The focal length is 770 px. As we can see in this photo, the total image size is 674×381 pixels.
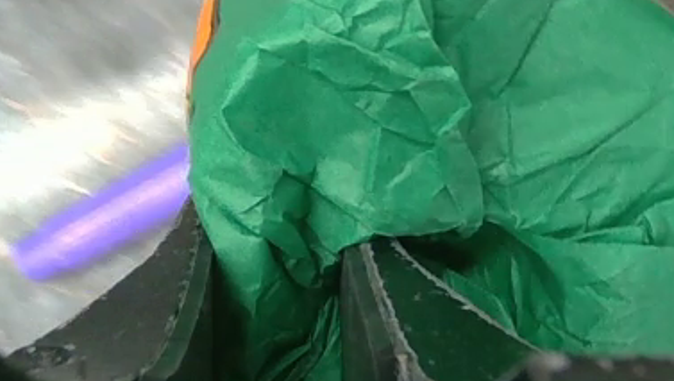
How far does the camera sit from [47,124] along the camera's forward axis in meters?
0.44

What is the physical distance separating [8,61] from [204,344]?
0.42 metres

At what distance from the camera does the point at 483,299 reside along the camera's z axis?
0.434 ft

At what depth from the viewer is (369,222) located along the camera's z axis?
11.3cm

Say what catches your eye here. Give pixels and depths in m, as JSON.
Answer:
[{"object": "green canister", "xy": [506, 101], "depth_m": 0.125}]

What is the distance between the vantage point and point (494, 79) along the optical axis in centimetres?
12.4

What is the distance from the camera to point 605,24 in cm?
12.5

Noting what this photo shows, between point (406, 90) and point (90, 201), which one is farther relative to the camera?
point (90, 201)

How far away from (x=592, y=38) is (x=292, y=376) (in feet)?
0.23

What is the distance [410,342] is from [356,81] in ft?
0.14

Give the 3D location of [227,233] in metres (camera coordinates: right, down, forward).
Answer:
(-0.016, 0.006, 0.111)

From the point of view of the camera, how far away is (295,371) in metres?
0.12

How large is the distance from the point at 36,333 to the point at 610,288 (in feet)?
1.24

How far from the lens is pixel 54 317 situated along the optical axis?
1.431 ft

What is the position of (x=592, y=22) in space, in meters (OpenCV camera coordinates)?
(0.041, -0.027, 0.124)

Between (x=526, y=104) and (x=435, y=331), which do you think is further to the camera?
(x=526, y=104)

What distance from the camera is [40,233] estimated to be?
417 millimetres

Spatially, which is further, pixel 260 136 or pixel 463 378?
pixel 260 136
